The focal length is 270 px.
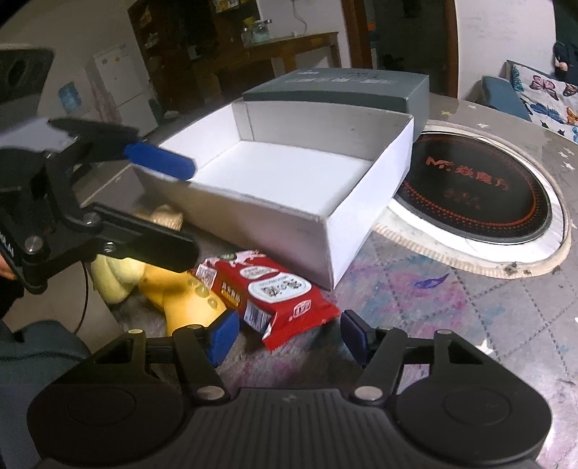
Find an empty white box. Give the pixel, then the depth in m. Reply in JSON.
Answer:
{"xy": [289, 173], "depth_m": 0.307}

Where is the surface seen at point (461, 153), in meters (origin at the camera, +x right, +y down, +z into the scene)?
(0.237, -0.130, 0.295)

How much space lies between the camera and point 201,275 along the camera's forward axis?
0.167 m

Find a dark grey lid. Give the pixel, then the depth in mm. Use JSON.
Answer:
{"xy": [335, 88], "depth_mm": 326}

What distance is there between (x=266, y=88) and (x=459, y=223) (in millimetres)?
359

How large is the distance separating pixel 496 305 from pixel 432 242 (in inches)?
3.09

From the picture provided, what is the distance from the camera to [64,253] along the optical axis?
6.9 centimetres

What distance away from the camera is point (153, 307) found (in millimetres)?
211

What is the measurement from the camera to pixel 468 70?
4.173 ft

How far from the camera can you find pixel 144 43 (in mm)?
2651

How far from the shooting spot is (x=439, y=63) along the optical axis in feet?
7.771

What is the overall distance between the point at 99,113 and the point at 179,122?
121.6cm

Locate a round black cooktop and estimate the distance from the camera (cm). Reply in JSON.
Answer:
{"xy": [473, 194], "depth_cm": 23.7}

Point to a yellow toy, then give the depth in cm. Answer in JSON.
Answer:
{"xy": [184, 299], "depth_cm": 15.4}

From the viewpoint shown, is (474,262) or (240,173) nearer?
(474,262)

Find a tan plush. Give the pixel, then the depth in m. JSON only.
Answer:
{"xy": [166, 216], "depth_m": 0.244}

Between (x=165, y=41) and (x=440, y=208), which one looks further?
(x=165, y=41)

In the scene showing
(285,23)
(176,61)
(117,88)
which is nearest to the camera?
(285,23)

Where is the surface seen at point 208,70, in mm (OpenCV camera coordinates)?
(-609, -1362, 1666)

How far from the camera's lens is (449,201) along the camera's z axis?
0.237 meters

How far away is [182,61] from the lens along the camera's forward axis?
2857mm

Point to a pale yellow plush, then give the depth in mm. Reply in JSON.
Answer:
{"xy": [111, 277], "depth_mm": 202}

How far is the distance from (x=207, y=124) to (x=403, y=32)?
12.312 feet
